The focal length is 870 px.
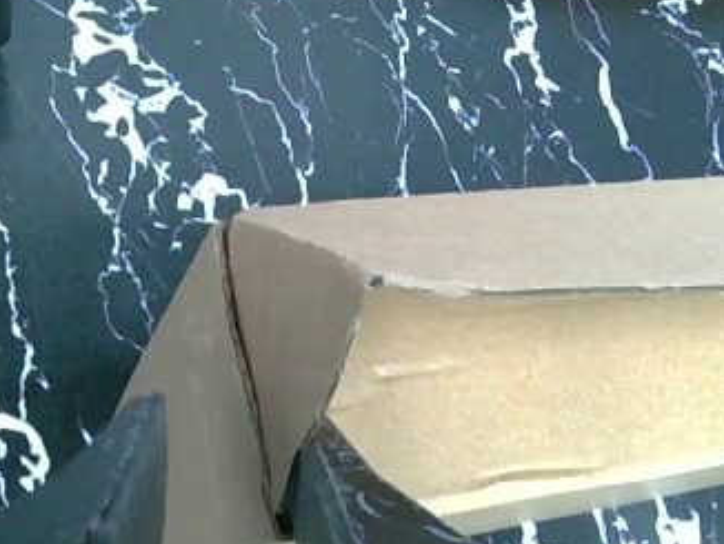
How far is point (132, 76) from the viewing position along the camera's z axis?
14.52 inches

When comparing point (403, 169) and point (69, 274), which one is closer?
point (69, 274)

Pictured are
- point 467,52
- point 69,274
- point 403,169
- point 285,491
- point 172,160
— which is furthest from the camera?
point 467,52

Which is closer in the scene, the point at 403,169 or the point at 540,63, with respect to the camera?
the point at 403,169

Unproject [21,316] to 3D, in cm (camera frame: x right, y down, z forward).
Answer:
(-12.9, 1.7, 31.5)

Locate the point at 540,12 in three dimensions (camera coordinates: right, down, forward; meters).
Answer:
(0.092, -0.136, 0.477)

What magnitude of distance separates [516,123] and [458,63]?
0.041 m

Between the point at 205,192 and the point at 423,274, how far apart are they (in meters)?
0.242

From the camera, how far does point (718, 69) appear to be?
514 millimetres

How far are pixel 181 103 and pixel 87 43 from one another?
0.048 m

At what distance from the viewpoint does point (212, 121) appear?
14.84 inches

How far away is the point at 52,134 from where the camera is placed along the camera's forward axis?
345 mm

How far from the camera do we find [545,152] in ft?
1.459

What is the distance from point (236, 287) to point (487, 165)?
11.52 inches

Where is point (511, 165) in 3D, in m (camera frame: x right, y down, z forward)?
(0.071, -0.051, 0.434)

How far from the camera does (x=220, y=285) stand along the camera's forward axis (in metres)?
0.152

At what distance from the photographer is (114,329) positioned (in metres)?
0.328

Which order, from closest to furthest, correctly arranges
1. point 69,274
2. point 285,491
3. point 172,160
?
point 285,491 < point 69,274 < point 172,160

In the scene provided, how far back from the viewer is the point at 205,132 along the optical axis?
374 millimetres

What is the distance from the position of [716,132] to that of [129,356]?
1.124 feet

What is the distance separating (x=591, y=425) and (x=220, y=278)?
0.296 feet

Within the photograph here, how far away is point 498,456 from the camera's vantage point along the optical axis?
184mm

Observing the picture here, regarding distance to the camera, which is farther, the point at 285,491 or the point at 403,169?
the point at 403,169
